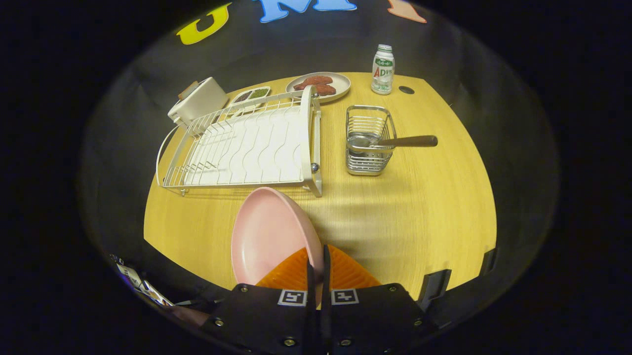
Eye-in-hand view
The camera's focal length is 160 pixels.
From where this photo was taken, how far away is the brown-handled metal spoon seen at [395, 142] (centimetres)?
The camera is 18.0 centimetres from the brown-handled metal spoon seen at [395, 142].

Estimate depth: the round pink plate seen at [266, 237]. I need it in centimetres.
Maybe 19.9 centimetres.

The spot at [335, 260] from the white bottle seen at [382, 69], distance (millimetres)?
Looks like 455 millimetres.

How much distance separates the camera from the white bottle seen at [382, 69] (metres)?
It's 0.280 metres away.

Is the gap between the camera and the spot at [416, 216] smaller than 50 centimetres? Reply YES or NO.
YES

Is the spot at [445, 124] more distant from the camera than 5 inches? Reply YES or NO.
YES

